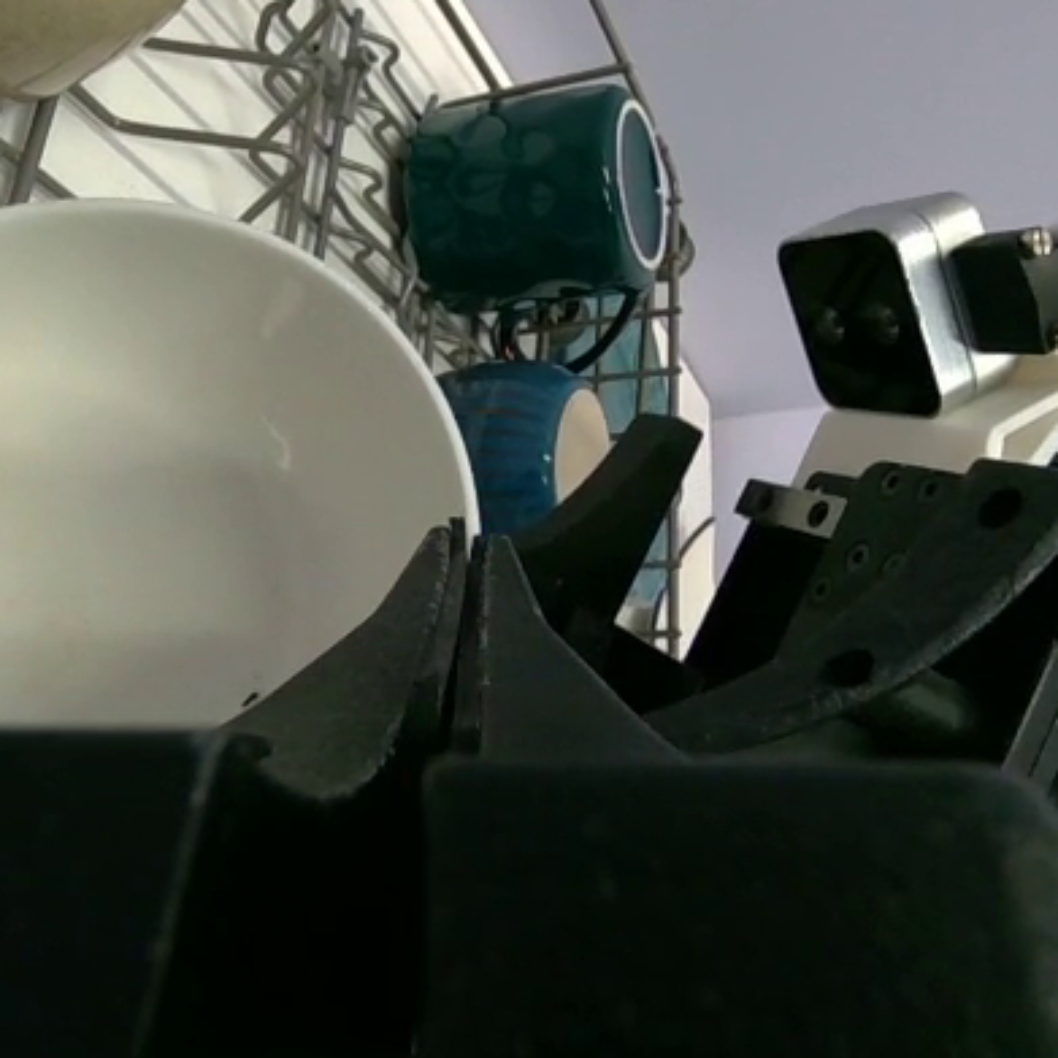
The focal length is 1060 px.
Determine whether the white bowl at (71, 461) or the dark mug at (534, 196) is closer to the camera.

The white bowl

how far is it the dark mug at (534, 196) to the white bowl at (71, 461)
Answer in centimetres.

About 25 cm

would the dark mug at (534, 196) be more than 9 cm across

Yes

